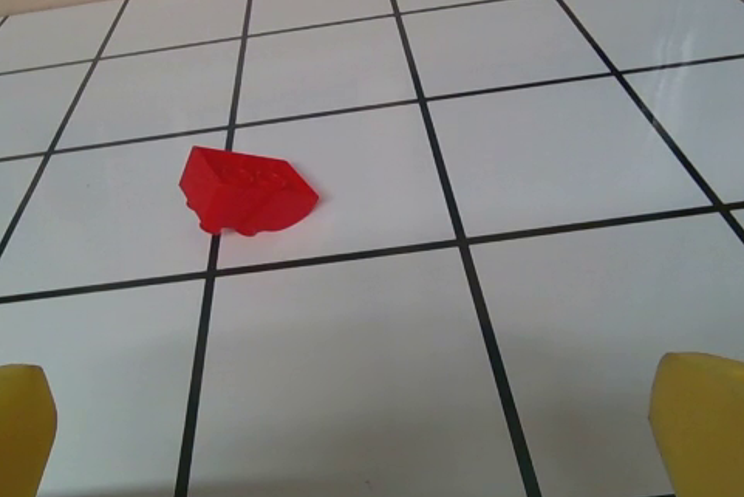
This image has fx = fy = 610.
The gap from the gripper tips to the red lego is around one hundred fifty-four millimetres.
